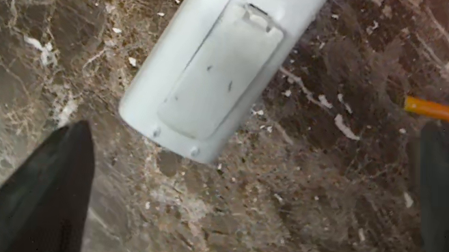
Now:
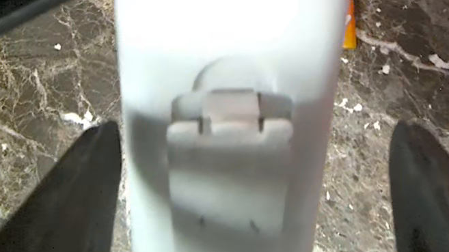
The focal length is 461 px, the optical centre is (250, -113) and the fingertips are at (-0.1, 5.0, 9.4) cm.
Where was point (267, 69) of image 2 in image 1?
[281, 7]
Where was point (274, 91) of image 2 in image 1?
[276, 20]
